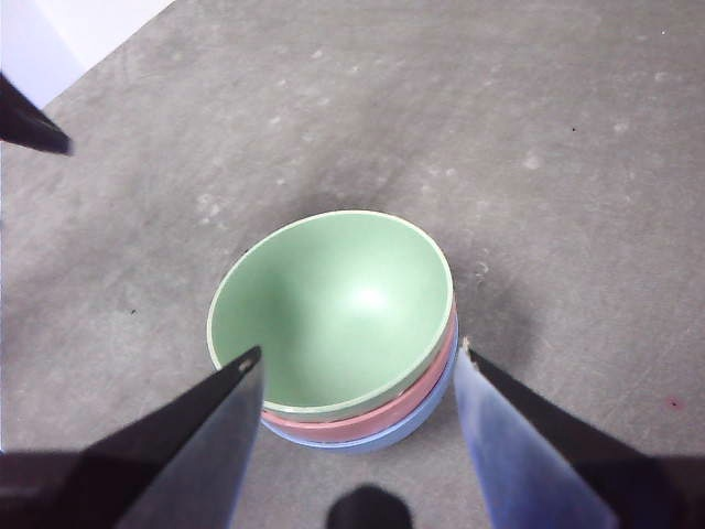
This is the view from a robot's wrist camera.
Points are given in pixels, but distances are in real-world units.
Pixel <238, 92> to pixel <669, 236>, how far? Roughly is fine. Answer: 54 cm
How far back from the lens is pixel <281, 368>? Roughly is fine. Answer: 33 cm
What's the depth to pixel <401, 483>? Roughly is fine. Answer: 33 cm
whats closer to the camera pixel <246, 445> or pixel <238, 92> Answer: pixel <246, 445>
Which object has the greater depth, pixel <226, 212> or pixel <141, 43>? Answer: pixel <141, 43>
